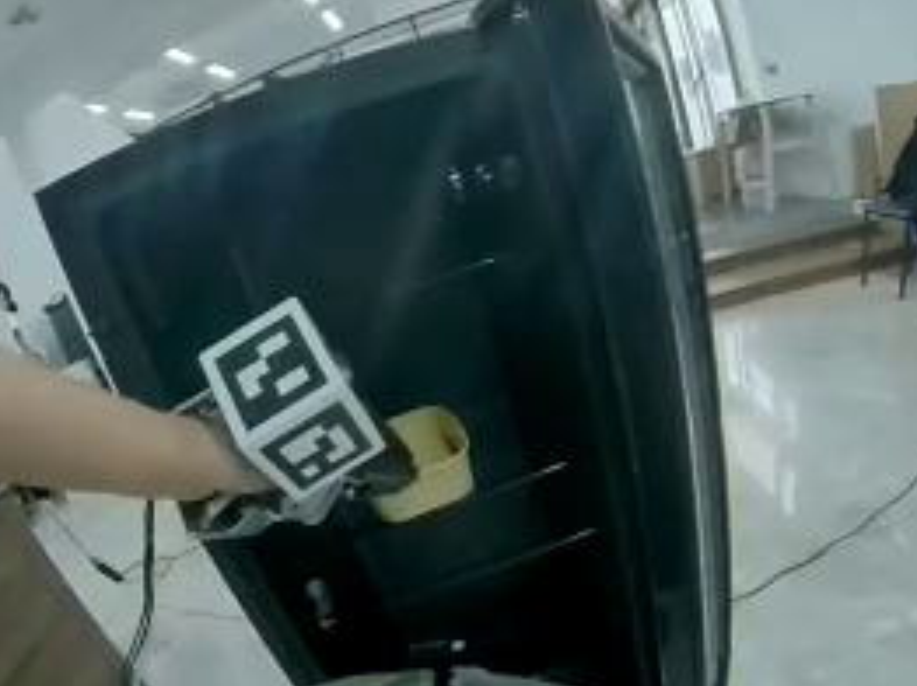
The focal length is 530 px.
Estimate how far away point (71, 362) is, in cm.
364.4
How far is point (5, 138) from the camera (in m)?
3.050
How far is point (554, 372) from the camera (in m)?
0.446
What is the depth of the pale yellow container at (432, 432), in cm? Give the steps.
Physical size ≈ 10.2 cm
Edges: (421, 407), (421, 512)
Size in the image = 512 - 407 = 105 px
Distance from the camera = focal length * physical size / size in the image = 530 * 10.2 / 105 = 51.5 cm
